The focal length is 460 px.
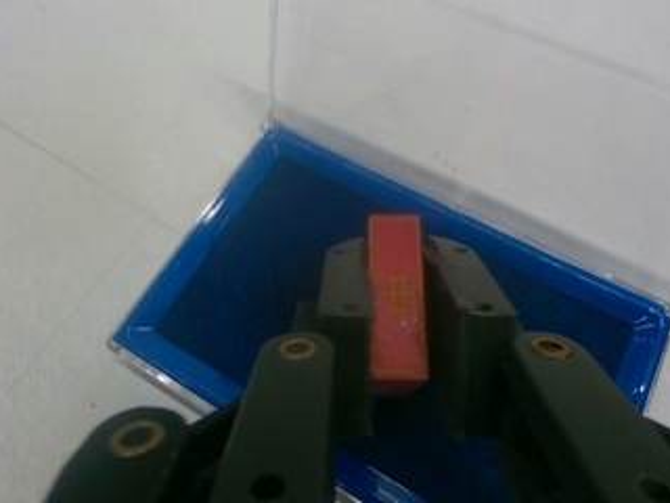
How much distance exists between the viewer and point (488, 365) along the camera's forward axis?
0.241ft

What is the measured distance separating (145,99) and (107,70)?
24 millimetres

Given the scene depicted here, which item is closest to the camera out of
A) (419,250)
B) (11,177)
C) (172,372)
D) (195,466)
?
(195,466)

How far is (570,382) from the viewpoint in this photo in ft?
0.198

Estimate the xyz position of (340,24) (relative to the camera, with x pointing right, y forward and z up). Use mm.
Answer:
(2, 189, 95)

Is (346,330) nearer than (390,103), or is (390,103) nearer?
(346,330)

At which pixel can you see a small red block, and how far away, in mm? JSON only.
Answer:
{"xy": [394, 315], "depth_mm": 90}

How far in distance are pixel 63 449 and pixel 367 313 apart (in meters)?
0.113

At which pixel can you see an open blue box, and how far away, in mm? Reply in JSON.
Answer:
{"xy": [229, 260], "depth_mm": 136}

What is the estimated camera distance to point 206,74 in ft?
0.605

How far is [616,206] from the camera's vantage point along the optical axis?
0.151 meters

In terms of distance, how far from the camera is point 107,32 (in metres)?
0.197

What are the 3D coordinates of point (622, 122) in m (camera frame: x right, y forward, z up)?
(0.107, 0.162, 0.048)

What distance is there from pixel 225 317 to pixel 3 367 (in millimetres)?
76

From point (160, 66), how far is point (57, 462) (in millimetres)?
147

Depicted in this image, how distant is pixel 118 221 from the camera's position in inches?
6.39

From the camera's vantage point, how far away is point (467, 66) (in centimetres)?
17.7

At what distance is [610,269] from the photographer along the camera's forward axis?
143 mm

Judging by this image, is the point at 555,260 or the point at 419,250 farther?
the point at 555,260
